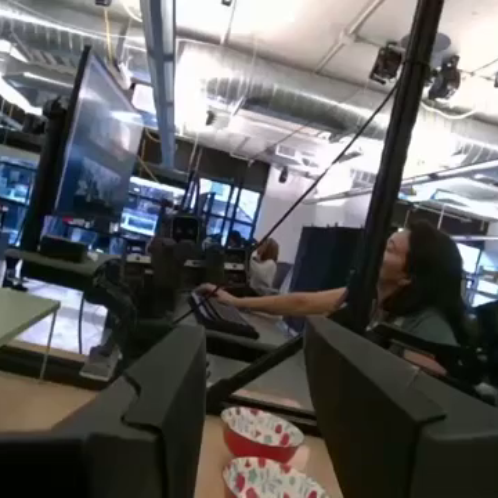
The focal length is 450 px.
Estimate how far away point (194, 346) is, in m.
0.089
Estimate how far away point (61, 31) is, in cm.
375.9
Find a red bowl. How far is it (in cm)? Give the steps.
Position in the image: (259, 477)
Endpoints: (223, 477), (309, 477)
Apparent size = 309 - 223 = 86 px
Real size ≈ 10.1 cm
Distance = focal length * real size / apparent size = 450 * 10.1 / 86 = 52.8 cm
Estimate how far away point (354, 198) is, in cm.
514.3
